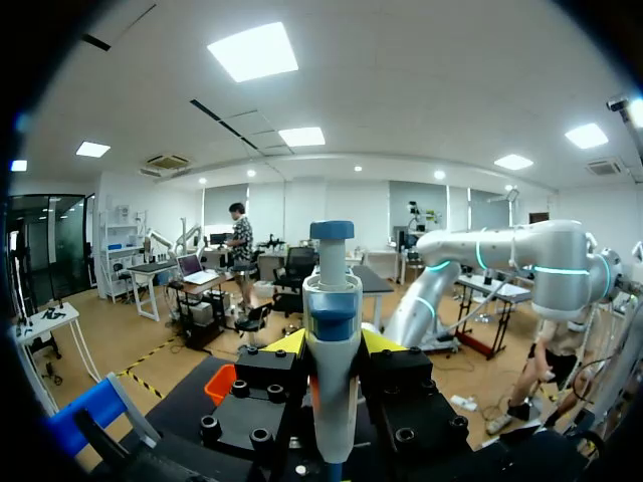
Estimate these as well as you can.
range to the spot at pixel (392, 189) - 5033 mm.
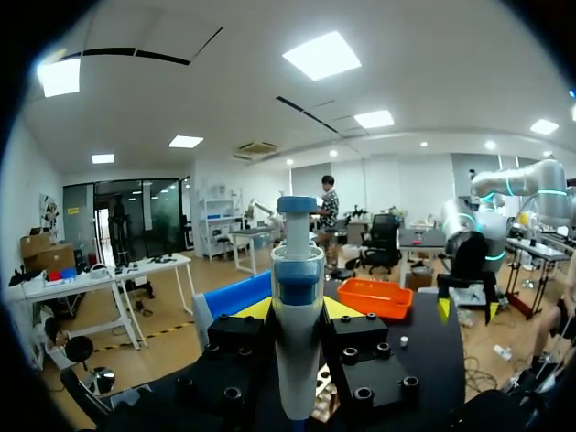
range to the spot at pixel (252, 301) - 395 mm.
